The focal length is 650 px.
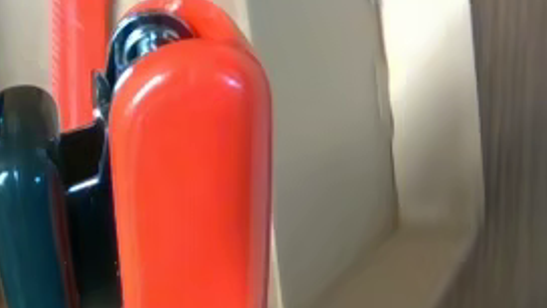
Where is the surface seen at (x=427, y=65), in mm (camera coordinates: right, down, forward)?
(75, -45, 352)

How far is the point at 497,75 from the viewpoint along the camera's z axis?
0.367 meters

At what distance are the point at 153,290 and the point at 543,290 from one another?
37.2 cm

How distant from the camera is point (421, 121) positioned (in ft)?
1.171

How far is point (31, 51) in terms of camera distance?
288 millimetres

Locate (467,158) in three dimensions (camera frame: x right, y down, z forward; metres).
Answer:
(0.099, 0.002, 0.368)

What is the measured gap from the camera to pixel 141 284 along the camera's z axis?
0.065 metres

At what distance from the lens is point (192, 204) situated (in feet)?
0.204

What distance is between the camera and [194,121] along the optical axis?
5.9 centimetres

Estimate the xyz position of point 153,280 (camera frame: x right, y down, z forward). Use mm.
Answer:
(-12, 13, 65)

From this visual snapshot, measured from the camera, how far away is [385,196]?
13.75 inches

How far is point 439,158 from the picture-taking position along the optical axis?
1.192 ft

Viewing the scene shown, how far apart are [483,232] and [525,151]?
1.89 inches

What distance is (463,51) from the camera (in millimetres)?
356
